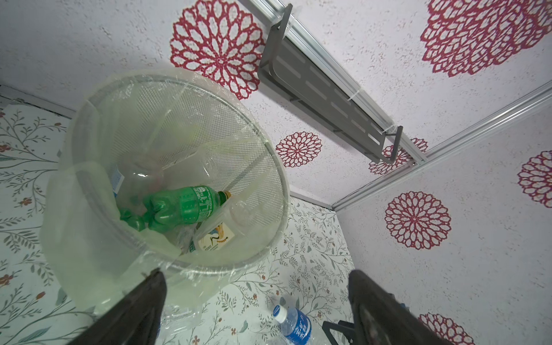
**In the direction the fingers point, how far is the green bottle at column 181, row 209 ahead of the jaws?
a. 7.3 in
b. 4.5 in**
a.

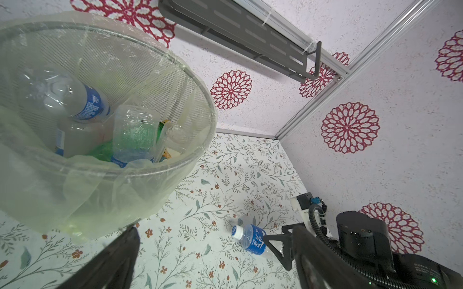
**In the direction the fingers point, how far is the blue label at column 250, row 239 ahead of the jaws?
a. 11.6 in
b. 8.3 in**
b.

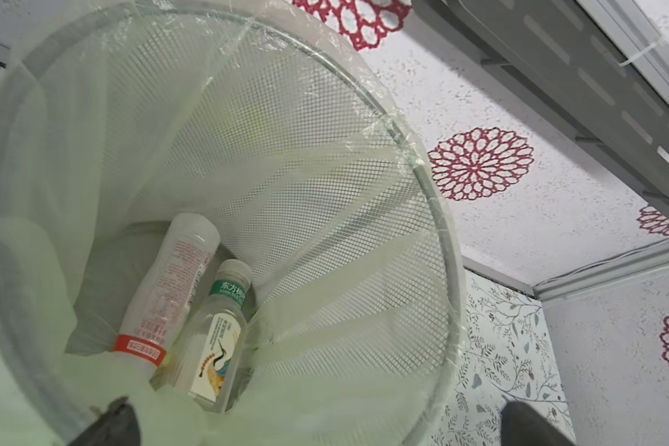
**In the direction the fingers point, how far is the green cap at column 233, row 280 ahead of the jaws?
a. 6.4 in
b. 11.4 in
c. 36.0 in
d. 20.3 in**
b.

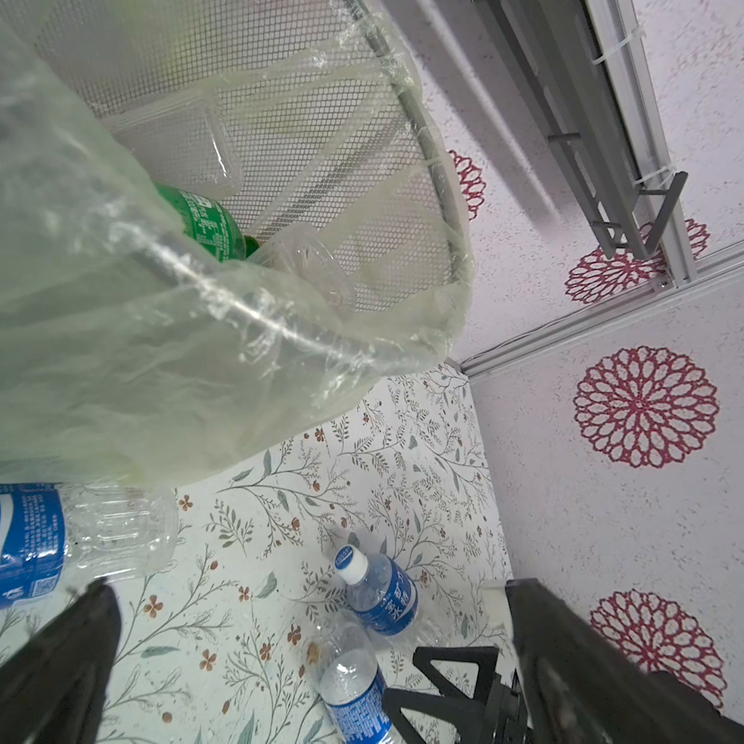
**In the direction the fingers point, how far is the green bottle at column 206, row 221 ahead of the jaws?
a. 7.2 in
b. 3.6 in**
a.

